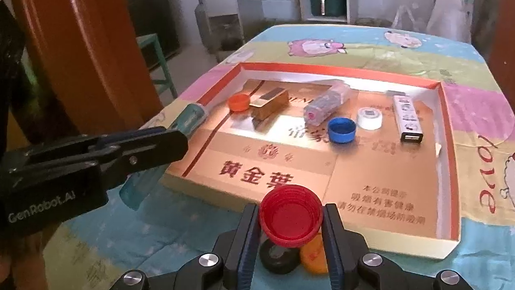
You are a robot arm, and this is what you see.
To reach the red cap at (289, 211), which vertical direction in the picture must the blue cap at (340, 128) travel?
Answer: down
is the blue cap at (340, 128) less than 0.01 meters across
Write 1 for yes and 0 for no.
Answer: 0
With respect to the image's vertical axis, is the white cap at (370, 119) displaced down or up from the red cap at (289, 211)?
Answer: up
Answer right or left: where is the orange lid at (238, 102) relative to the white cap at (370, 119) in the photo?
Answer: left
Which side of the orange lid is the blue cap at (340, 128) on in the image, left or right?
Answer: right
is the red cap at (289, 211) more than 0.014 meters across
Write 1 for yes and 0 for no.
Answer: 1
